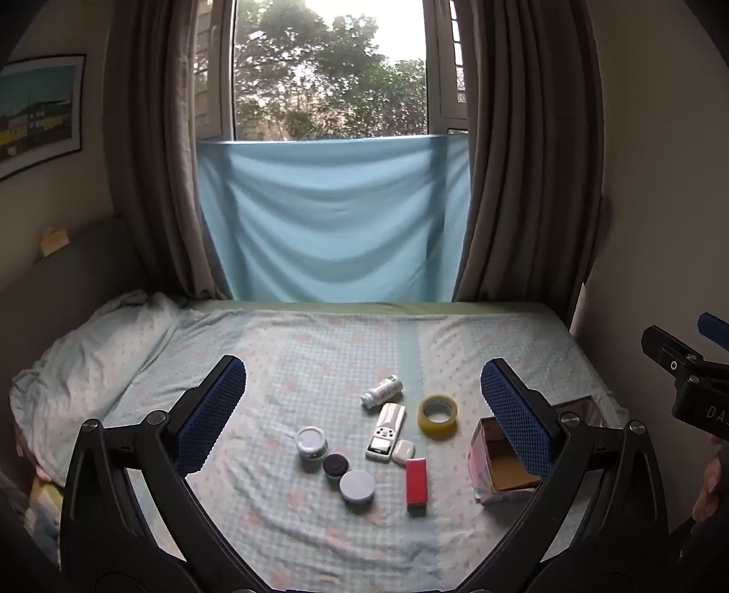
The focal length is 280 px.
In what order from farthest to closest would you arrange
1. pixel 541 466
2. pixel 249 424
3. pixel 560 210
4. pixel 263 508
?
pixel 560 210 > pixel 249 424 > pixel 263 508 > pixel 541 466

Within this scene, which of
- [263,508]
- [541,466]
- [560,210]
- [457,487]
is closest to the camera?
[541,466]

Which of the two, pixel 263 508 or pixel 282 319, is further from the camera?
pixel 282 319

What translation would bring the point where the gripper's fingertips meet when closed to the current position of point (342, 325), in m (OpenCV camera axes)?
(-0.076, 0.125, 0.824)

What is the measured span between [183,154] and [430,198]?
100.5cm

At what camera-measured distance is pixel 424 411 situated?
62.7 centimetres

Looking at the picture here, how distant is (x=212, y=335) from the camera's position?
0.908 meters

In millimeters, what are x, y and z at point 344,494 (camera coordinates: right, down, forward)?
(-39, 414, 424)

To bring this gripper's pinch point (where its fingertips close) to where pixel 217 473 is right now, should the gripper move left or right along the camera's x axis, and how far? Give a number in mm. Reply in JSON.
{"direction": "left", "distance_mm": 337}

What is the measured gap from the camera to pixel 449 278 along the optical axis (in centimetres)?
122.3

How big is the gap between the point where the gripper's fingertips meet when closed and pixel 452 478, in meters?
0.554

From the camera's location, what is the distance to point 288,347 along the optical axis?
0.868m

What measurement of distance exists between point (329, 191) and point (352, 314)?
516 millimetres

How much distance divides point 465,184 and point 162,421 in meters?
1.192

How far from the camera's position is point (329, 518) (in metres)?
0.399

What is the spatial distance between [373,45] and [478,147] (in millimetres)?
621

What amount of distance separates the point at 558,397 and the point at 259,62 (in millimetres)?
1666

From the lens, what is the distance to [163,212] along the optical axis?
913mm

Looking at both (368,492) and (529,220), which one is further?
(529,220)

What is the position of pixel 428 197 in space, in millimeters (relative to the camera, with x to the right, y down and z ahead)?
(262, -338, 1109)

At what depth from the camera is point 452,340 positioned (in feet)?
2.849

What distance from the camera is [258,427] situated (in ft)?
1.963

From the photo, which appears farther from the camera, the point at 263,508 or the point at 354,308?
the point at 354,308

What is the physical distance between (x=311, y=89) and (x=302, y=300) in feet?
3.227

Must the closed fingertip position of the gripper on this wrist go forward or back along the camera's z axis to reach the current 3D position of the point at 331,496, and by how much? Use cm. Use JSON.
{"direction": "forward", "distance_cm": 31.6}

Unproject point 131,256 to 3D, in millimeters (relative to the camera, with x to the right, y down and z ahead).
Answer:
(-1163, -113, 1041)

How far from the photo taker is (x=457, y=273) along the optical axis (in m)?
1.184
